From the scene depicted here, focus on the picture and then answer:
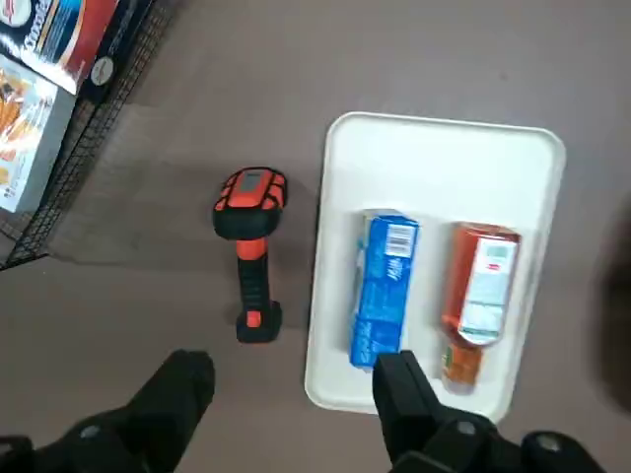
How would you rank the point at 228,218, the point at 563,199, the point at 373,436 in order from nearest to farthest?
the point at 228,218 < the point at 563,199 < the point at 373,436

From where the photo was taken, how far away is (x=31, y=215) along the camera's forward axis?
479 mm

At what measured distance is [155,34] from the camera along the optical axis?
1.401 feet

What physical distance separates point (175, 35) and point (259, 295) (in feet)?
1.005

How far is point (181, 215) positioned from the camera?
470mm

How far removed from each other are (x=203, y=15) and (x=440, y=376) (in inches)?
20.45

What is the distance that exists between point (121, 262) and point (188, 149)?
6.82 inches

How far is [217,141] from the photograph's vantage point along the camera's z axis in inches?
17.65

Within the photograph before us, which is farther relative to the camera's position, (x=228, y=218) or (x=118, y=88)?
(x=118, y=88)

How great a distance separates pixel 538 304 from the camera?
46.4 centimetres

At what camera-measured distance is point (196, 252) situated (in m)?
0.479

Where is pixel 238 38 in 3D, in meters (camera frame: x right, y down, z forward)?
(-0.090, -0.225, 0.422)

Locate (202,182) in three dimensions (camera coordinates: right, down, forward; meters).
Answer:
(-0.140, -0.070, 0.460)

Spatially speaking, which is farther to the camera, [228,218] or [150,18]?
[150,18]

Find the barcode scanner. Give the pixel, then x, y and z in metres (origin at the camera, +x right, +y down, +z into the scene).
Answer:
(250,246), at (-0.069, 0.006, 0.391)

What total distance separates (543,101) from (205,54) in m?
0.380

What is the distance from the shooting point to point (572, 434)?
499 millimetres

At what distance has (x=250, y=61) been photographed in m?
0.427
